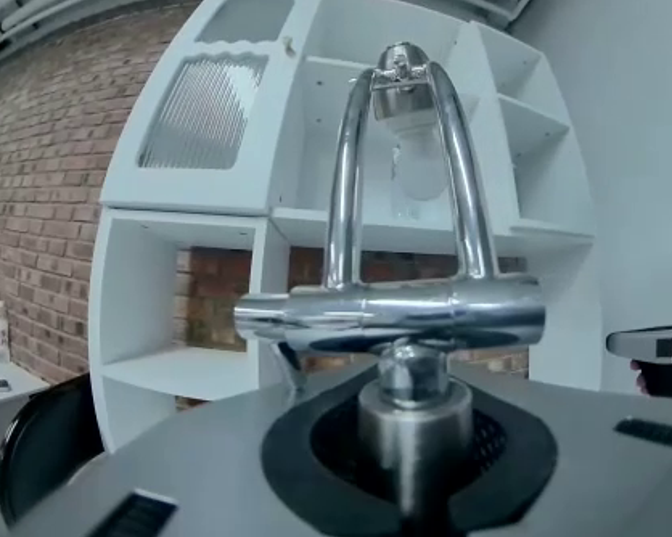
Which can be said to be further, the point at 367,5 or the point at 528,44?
the point at 528,44

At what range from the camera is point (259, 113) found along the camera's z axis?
333 millimetres

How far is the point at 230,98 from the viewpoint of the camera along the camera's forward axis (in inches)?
13.47

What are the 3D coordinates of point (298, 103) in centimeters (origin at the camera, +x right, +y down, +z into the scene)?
(-8.7, -31.5, 41.4)

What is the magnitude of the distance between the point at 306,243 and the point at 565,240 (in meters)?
0.567

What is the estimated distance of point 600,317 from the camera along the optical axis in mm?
353

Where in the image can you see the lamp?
[389,307]

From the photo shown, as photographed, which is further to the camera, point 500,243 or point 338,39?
point 338,39

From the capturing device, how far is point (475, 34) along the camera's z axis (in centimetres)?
37.7

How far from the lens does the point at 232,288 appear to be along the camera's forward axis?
0.618 m

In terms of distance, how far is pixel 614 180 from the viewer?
44.8cm

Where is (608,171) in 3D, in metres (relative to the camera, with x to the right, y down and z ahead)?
(0.933, -0.312, 0.466)

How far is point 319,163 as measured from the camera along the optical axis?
592 mm

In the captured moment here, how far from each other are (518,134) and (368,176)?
1.404ft

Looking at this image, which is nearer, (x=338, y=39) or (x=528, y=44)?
(x=338, y=39)

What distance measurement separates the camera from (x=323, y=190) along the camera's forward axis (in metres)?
0.588

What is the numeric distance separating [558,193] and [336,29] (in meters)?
0.779

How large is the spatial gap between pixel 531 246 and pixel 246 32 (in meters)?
0.790
